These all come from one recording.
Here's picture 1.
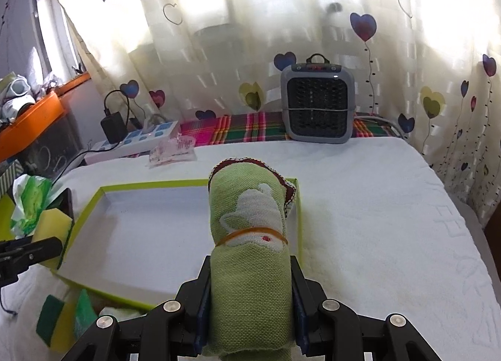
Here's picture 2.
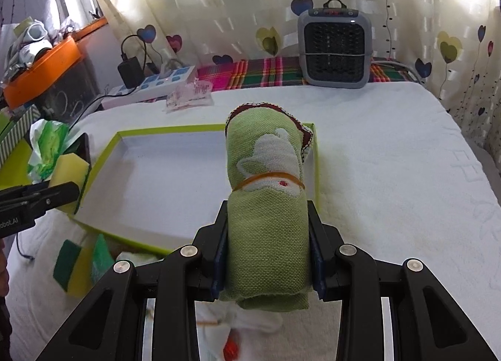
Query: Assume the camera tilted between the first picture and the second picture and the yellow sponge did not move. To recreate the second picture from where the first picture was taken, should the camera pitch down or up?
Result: down
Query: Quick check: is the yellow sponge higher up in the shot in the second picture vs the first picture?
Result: yes
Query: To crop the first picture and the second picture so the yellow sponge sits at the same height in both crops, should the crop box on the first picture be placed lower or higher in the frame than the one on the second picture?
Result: lower
